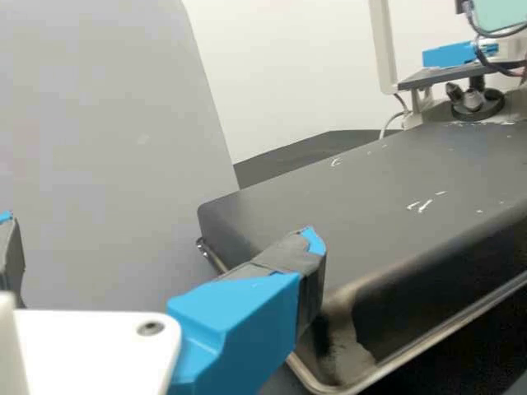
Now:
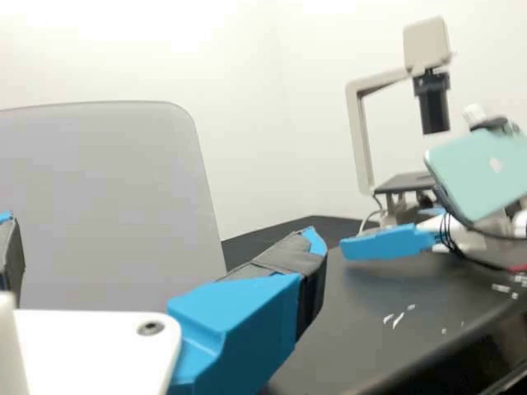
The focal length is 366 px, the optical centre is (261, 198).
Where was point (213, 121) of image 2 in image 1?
[217, 30]
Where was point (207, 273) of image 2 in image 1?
[216, 182]
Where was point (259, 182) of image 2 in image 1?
[272, 97]
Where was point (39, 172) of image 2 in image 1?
[17, 73]
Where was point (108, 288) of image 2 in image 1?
[113, 199]
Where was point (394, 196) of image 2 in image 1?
[419, 92]
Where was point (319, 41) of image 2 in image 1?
out of view
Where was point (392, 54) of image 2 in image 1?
out of view
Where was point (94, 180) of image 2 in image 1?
[80, 81]
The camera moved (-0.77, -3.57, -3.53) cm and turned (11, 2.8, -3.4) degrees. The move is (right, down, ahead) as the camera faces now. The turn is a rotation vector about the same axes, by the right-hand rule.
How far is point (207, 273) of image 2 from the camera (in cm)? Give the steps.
Same point in image 1: (216, 182)
Lens distortion: small
Corrected for the turn = (216, 182) rotated by (-11, -2.8, 3.4) degrees = (196, 250)
Disparity in y = 250 − 273 = -23 px
Pixels from centre = 250 − 198 = 52 px
Depth = (focal length × move down − pixels from centre × move ahead) / disparity = (366 × (-3.57) − 52 × (-3.53)) / (-23) = (-1306.62 − (-183.56)) / (-23) = -1123.06 / (-23) = 48.8 cm
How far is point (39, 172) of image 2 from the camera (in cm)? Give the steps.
Same point in image 1: (17, 73)
Lens distortion: too large to triangulate
Depth by eye ≈ 39.8 cm
